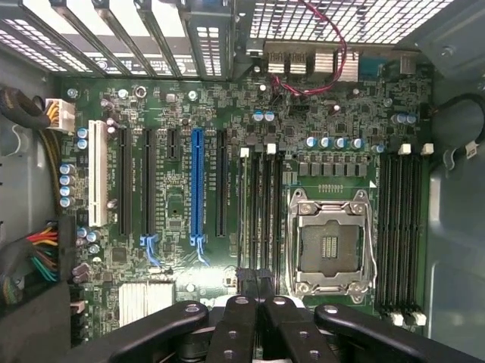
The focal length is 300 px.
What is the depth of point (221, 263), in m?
0.263
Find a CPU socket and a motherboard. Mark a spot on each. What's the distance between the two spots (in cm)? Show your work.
CPU socket: at (330, 261), depth ≈ 26.5 cm
Motherboard: at (201, 184), depth ≈ 25.2 cm
Offset across the image ≈ 13.2 cm
Depth offset = 26.5 - 25.2 = 1.3 cm
Total distance = √(offset across the image² + depth offset²) = √(13.2² + 1.3²) = 13.3 cm
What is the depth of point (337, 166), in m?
0.260
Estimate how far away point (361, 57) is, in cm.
24.4
